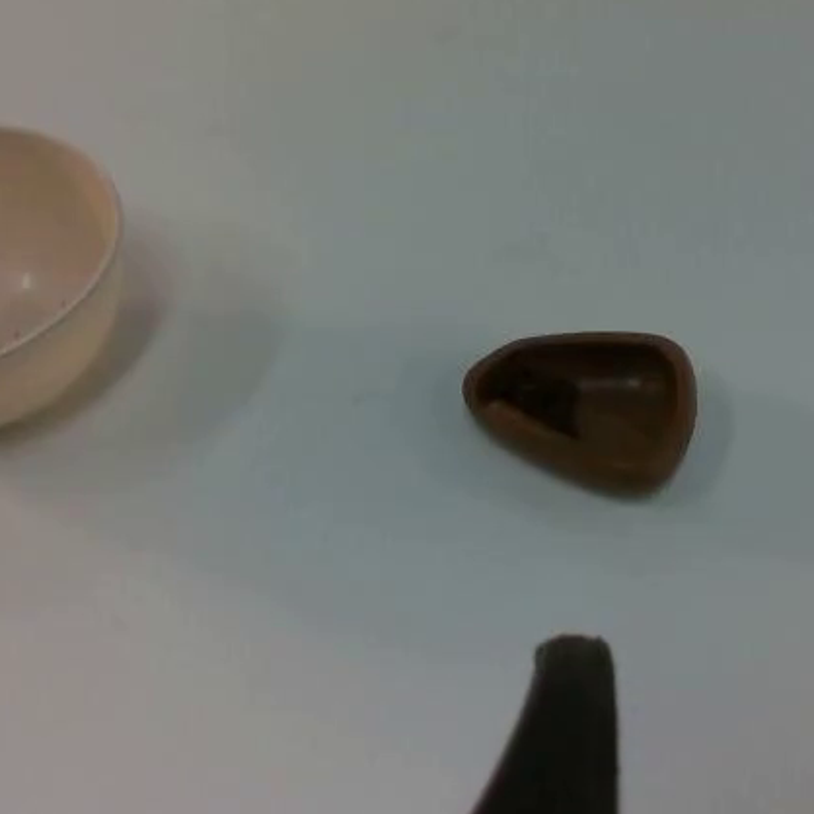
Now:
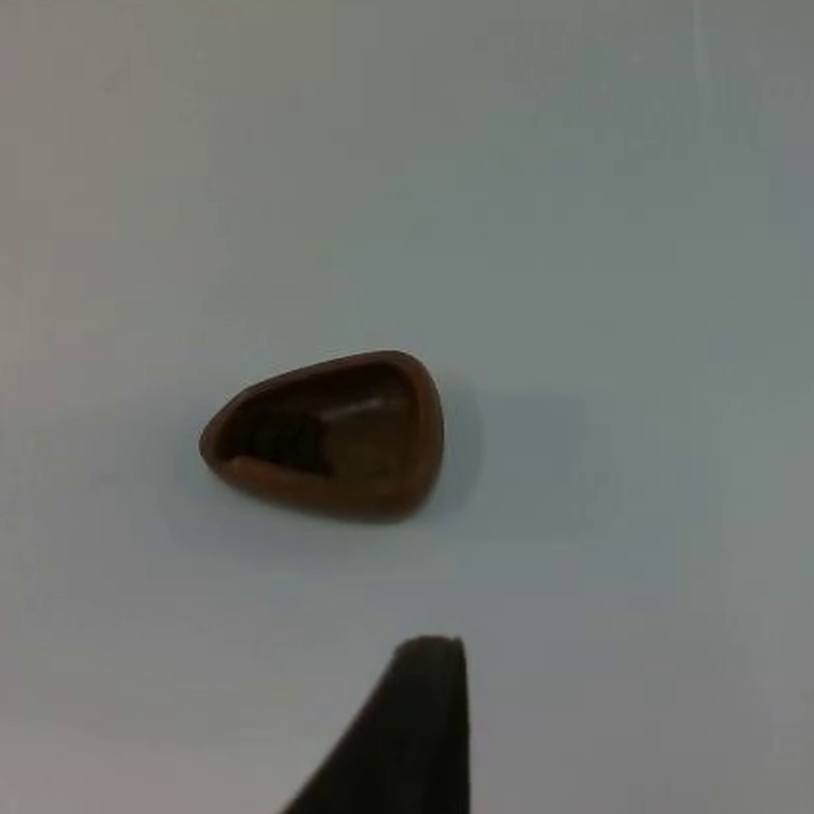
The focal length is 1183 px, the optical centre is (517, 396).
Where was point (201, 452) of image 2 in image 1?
[463, 389]
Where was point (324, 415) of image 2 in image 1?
[581, 383]
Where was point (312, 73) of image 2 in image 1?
[635, 59]
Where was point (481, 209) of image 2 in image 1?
[774, 220]
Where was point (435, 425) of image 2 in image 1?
[688, 416]
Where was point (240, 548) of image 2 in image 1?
[480, 487]
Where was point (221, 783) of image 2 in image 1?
[421, 697]
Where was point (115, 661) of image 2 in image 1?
[350, 560]
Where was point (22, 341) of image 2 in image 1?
[324, 255]
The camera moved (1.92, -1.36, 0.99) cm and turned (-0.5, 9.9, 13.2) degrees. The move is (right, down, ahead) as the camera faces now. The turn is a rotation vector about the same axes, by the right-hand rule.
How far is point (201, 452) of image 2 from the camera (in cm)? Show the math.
Same point in image 1: (463, 389)
Lens distortion: small
Corrected for the turn = (463, 389) rotated by (0.5, -9.9, -13.2) degrees = (255, 415)
Shift in x = 255 - 201 = 54 px
Pixels from centre = 255 - 517 = -262 px
Depth = (focal length × move right - pixels from centre × move ahead) / shift = (1183 × 1.92 - (-262) × 0.99) / 54 = (2271.36 - (-259.38)) / 54 = 2530.74 / 54 = 46.9 cm
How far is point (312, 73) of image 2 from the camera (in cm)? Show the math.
Same point in image 1: (635, 59)
Lens distortion: small
Corrected for the turn = (635, 59) rotated by (0.5, -9.9, -13.2) degrees = (350, 52)
Shift in x = 350 - 312 = 38 px
Pixels from centre = 350 - 517 = -167 px
Depth = (focal length × move right - pixels from centre × move ahead) / shift = (1183 × 1.92 - (-167) × 0.99) / 38 = (2271.36 - (-165.33)) / 38 = 2436.69 / 38 = 64.1 cm
